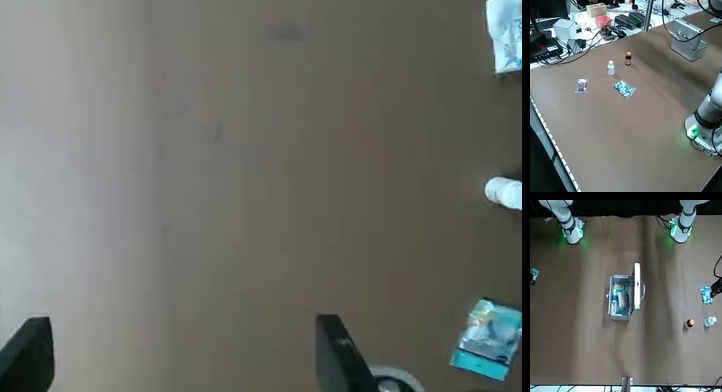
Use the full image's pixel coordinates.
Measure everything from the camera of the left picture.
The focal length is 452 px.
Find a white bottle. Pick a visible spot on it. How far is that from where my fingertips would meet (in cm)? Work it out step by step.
Where the fingertips would meet: pixel (188, 320), depth ≈ 15.6 cm
White bottle: pixel (511, 193), depth ≈ 52.4 cm
Forward = object depth − fingertip depth = 52.4 − 15.6 = 36.8 cm
Right of the fingertips ≈ 35.9 cm
Down from the fingertips ≈ -1.8 cm
Distance = √(forward² + right² + down²) = √(36.8² + 35.9² + (-1.8)²) = 51.4 cm
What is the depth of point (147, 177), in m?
0.585
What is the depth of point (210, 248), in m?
0.593
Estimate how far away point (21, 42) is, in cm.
56.9
